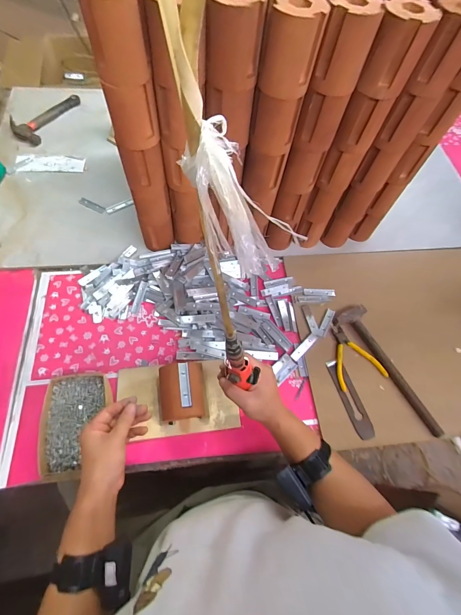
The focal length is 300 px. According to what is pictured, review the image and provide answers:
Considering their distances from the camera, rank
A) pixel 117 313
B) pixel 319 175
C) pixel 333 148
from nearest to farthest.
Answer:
pixel 333 148 < pixel 319 175 < pixel 117 313

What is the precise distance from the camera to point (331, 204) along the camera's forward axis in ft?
2.263

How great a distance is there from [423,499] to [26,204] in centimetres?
142.4

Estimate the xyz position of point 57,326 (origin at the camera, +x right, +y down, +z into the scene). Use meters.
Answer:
(-0.387, 0.042, 0.674)

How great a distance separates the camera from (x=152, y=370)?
63.3 cm

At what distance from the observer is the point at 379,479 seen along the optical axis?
3.515ft

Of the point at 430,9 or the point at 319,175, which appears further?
the point at 319,175

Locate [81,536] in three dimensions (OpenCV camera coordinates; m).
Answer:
(-0.199, 0.306, 0.403)

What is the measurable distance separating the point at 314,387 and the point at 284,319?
0.540 feet

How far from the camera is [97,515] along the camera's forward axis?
41.8cm

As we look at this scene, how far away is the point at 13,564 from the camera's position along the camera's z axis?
38.12 inches

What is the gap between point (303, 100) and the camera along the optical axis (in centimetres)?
47.6

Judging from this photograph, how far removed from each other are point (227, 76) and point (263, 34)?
6.7cm

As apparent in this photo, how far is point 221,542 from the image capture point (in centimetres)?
35.0

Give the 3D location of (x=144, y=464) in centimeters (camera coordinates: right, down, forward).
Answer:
(-15.9, 29.1, 56.1)

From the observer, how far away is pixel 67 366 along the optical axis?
25.02 inches

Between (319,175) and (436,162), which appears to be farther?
(436,162)

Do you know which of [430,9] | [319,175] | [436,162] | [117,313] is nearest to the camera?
[430,9]

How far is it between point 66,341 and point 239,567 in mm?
545

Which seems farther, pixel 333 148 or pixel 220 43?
pixel 333 148

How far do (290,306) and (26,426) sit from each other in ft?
1.964

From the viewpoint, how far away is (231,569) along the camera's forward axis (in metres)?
0.306

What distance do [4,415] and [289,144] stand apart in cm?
73.6
